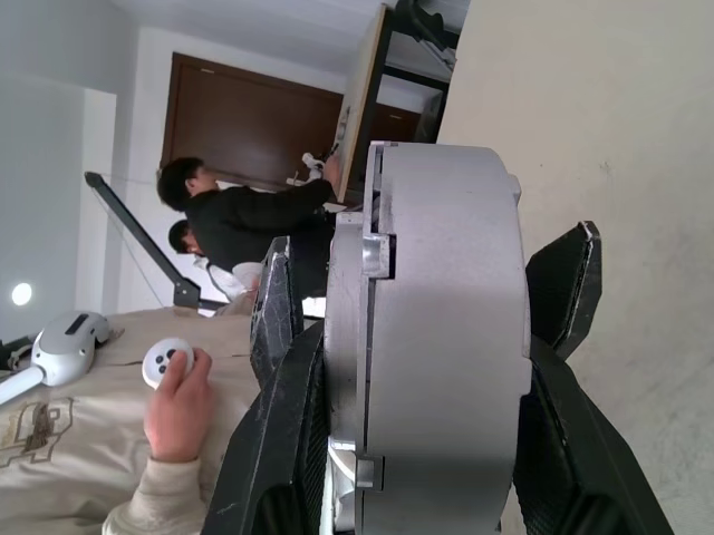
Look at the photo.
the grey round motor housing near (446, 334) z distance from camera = 7 cm.
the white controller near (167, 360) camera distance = 53 cm.
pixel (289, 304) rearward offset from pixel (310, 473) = 3 cm.
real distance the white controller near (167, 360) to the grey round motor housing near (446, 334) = 53 cm.
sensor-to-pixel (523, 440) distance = 7 cm.
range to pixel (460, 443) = 7 cm.
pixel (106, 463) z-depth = 50 cm.
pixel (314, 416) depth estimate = 7 cm.
